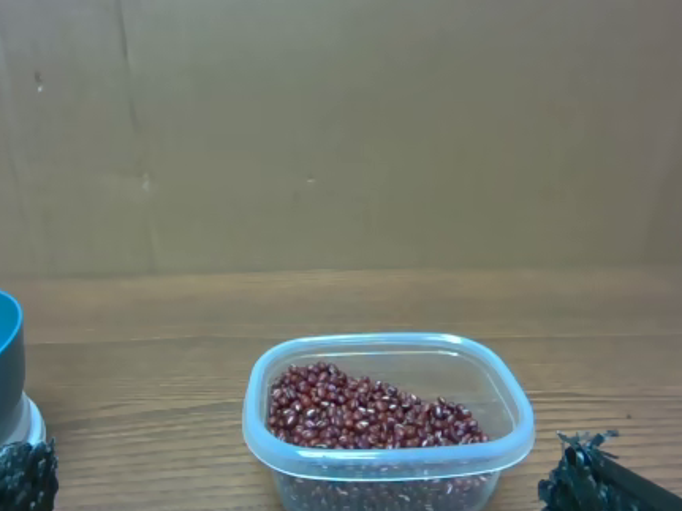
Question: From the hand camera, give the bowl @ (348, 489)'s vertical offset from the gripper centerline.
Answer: Go 13.7 centimeters down.

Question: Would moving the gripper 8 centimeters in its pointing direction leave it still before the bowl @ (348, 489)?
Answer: yes

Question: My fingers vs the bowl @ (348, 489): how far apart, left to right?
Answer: I'd say 2.1 centimeters to the right.

